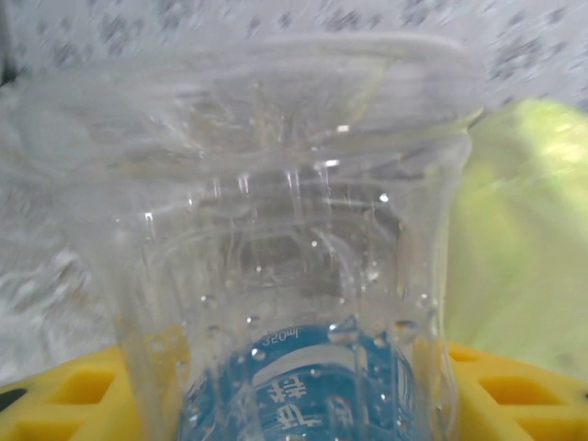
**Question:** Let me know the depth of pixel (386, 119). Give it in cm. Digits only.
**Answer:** 26.6

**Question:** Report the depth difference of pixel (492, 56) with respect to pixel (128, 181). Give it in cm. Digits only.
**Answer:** 13.8

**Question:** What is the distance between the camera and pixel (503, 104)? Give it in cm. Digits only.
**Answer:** 41.0

